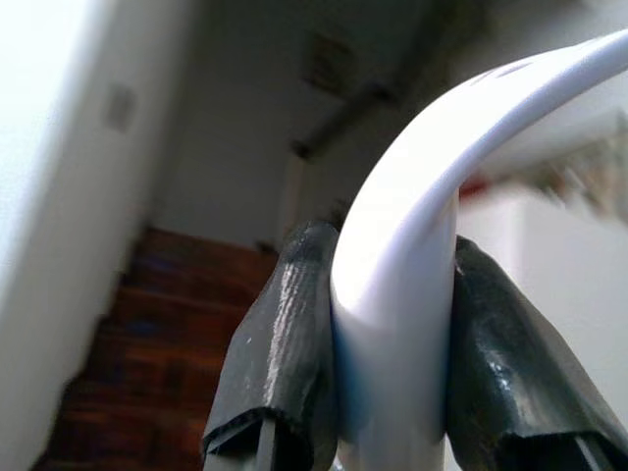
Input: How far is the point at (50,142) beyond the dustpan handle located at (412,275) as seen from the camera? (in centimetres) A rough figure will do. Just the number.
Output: 75
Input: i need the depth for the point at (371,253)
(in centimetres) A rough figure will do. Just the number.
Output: 6
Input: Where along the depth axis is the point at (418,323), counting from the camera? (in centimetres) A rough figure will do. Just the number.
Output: 6
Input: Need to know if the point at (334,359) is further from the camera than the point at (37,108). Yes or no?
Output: No
